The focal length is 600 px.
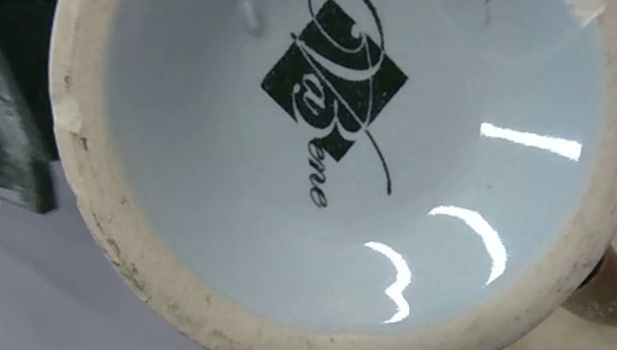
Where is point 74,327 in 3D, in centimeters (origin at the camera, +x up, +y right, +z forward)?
(-17.9, -27.6, 70.8)

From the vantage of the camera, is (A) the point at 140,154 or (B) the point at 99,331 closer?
(A) the point at 140,154

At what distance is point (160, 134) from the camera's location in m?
0.085

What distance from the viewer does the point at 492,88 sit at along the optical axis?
0.089 meters

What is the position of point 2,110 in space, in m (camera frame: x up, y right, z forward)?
(0.014, -0.069, 0.142)

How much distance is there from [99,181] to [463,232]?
52mm

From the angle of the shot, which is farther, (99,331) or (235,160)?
(99,331)

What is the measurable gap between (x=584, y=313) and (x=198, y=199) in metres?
0.469

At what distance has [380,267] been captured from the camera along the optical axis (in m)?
0.089

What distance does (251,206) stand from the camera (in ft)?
0.299

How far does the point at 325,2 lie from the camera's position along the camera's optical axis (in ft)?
0.292

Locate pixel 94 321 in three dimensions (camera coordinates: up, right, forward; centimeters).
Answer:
(-17.5, -25.4, 71.6)

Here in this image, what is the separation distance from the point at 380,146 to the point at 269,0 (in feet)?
0.086

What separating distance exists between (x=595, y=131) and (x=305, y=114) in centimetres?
4.1

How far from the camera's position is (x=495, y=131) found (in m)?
0.090

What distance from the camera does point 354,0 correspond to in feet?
0.292

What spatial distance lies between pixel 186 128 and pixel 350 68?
25mm

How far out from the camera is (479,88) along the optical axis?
90 mm

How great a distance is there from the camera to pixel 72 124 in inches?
3.18

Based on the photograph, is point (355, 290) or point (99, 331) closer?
point (355, 290)
